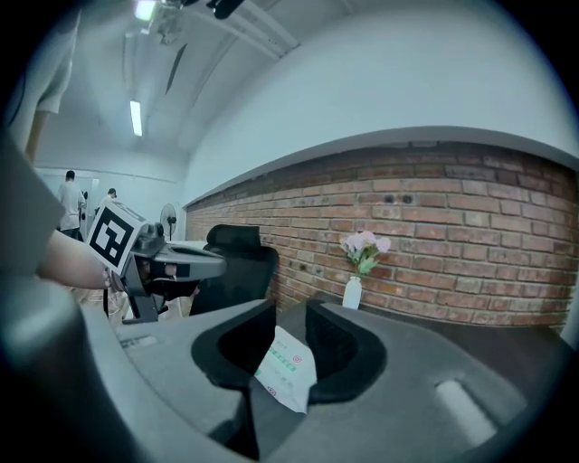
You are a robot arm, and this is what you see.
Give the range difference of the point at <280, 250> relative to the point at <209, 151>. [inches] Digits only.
-34.9
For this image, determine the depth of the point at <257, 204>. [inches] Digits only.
40.6
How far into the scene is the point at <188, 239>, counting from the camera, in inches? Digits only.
114.1
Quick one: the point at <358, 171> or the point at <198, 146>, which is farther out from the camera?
point at <198, 146>
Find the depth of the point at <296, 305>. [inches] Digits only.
19.3
